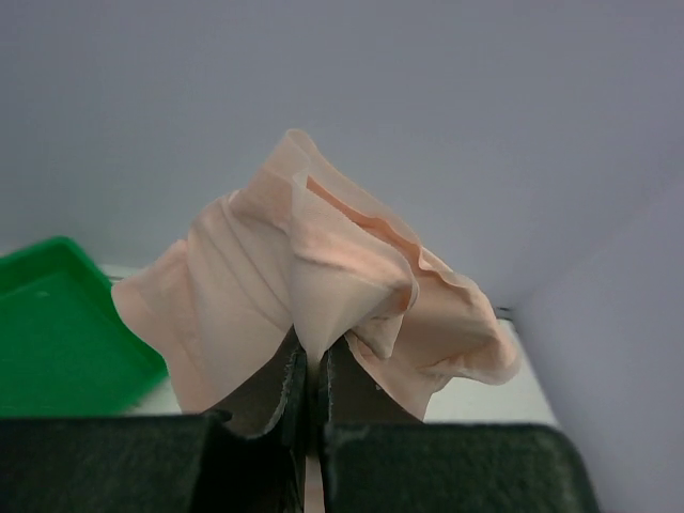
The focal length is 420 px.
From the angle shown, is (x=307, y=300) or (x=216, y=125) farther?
(x=216, y=125)

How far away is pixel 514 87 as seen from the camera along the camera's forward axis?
521 millimetres

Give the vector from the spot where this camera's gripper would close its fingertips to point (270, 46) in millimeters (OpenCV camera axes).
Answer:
(-73, -248, 285)

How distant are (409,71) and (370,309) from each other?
1.414 feet

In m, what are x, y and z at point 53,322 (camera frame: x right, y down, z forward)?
(-0.385, 0.081, 0.537)

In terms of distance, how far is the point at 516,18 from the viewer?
455 mm

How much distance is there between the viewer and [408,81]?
0.490 meters

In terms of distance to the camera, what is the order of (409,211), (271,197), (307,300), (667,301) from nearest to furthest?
(307,300) → (271,197) → (409,211) → (667,301)

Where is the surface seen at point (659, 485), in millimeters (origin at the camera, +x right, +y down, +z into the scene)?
(529, 384, 702)

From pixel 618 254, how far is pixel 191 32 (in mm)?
832

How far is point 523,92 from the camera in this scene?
52.9cm

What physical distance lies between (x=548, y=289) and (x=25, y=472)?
40.73 inches

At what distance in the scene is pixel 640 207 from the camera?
0.774 meters

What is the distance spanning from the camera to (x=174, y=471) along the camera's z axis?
3.1 cm

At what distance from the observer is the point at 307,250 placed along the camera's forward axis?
0.402 ft

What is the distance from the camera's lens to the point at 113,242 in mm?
606

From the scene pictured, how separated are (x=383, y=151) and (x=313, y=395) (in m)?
0.511

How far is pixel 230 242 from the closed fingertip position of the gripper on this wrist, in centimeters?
4.6

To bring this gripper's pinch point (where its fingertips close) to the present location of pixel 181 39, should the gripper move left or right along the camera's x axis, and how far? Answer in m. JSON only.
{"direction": "left", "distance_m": 0.159}

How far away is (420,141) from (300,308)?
0.486m

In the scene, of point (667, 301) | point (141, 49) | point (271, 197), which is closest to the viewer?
point (271, 197)

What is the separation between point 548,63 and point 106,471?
59.9 cm

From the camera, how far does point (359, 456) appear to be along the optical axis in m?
0.032

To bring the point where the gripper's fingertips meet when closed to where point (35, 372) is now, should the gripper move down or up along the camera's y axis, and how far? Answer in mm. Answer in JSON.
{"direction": "down", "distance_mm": 111}

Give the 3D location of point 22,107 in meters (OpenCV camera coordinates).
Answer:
(-0.346, -0.162, 0.437)

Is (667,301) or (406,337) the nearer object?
(406,337)

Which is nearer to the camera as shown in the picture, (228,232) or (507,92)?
(228,232)
